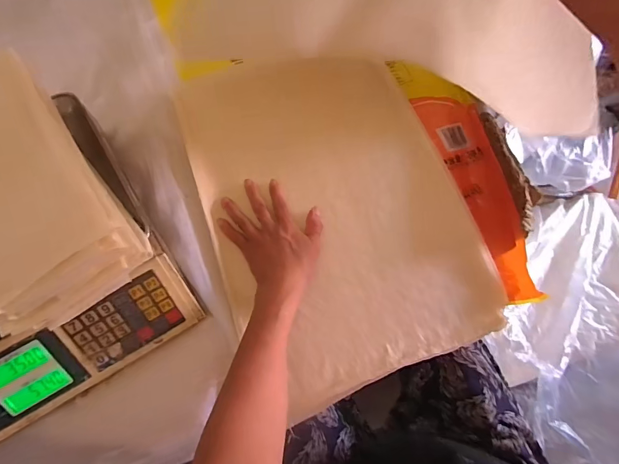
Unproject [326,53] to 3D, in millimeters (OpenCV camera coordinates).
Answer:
(28, -283, 594)

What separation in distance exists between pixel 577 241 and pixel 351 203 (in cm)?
63.2

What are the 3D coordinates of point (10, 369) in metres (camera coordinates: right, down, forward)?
(-0.310, 0.143, 0.390)

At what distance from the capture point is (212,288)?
46.6 cm

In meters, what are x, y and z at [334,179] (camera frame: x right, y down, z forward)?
(0.036, -0.075, 0.532)

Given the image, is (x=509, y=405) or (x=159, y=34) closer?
(x=509, y=405)

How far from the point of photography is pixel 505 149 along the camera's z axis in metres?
0.49

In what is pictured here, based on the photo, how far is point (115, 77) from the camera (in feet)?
1.92

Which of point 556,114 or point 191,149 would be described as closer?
point 556,114

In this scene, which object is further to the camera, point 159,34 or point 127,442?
point 159,34

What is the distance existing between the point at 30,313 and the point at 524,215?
0.53 m

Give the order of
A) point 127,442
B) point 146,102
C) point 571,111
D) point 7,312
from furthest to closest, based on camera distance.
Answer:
point 146,102
point 127,442
point 7,312
point 571,111

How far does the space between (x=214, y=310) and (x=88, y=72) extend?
433 mm

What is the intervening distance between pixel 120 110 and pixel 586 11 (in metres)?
0.56

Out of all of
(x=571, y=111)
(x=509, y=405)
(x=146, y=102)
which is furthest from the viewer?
(x=146, y=102)

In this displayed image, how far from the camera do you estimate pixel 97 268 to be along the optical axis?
1.092 feet

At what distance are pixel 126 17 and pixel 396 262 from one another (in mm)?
602

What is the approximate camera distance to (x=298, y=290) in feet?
1.44

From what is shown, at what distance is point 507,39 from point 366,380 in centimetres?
36.3

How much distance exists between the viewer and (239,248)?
18.90 inches

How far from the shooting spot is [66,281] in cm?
32.4

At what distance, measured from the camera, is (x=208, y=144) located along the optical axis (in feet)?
1.77

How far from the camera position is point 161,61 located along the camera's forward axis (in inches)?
23.36
